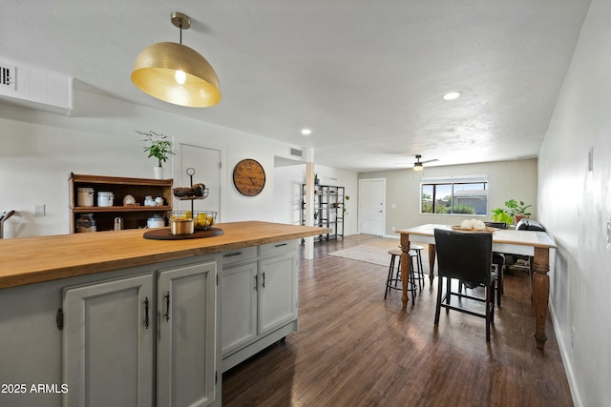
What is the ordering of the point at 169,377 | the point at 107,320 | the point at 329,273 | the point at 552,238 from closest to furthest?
the point at 107,320 → the point at 169,377 → the point at 552,238 → the point at 329,273

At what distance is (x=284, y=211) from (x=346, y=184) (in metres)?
3.05

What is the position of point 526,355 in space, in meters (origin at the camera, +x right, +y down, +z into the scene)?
(1.76, 1.21, 2.01)

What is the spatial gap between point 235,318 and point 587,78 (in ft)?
8.75

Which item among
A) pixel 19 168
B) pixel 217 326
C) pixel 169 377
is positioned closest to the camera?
pixel 169 377

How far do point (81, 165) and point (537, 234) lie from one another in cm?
523

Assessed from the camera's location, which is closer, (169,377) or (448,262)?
(169,377)

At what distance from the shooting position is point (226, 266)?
1.67 metres

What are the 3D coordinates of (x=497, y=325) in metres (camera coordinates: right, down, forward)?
(1.90, 1.21, 2.49)

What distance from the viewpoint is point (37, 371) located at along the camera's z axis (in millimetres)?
860

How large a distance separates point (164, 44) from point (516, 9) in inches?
76.6

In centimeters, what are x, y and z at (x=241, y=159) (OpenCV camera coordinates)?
(-105, -71, 409)

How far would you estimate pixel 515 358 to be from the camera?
1.96m

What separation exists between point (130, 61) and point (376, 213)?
8053 millimetres

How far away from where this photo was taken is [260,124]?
366 centimetres

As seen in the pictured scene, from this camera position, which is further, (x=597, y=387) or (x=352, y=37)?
(x=352, y=37)

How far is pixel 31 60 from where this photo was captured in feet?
6.79

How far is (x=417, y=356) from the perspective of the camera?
1986 mm

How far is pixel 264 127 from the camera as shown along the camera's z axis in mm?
3801

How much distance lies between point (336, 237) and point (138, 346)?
7.00m

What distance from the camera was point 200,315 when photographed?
1.28 meters

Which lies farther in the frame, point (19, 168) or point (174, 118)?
point (174, 118)

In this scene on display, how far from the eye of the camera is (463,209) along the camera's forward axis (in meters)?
7.23
